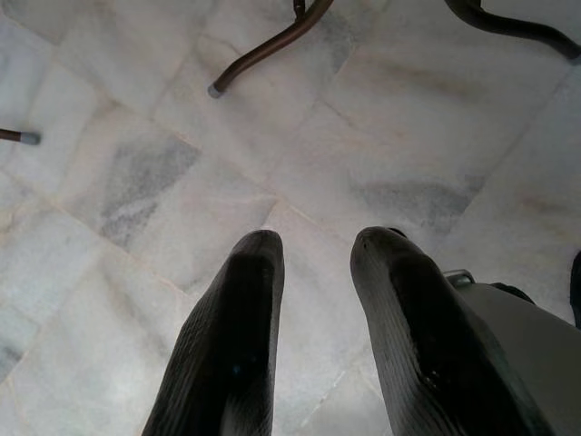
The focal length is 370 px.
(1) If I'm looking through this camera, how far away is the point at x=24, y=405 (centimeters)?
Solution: About 78.0 cm.
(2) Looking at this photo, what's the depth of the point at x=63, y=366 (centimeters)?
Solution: About 76.7 cm.
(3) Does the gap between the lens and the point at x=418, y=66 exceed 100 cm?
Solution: No.
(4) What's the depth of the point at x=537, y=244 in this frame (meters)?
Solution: About 0.609 m.
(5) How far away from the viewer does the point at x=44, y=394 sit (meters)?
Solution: About 0.773 m.
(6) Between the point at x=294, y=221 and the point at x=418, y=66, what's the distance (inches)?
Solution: About 14.0 in.
